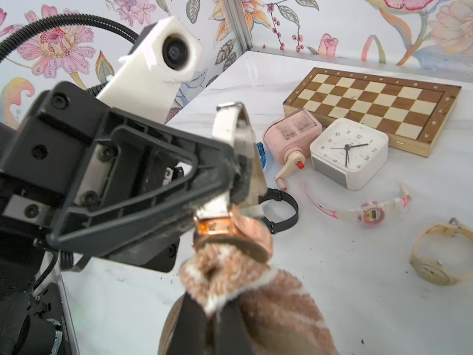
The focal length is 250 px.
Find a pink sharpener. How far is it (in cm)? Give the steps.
Pixel: (291, 136)
Edges: (268, 128), (305, 159)
Apparent size = sqrt((305 - 268)**2 + (159 - 128)**2) = 48 px
True size ~ 8.0 cm
Depth = focal length * true size / apparent size = 250 * 8.0 / 48 = 41.7 cm
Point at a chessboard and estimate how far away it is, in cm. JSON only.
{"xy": [372, 104], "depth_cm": 42.4}
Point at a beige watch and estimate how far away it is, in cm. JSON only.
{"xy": [446, 257], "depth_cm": 28.0}
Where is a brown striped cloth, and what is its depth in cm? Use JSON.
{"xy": [263, 299], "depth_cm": 8.0}
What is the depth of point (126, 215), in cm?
9.8
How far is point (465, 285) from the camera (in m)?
0.261
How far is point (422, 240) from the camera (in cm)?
29.9
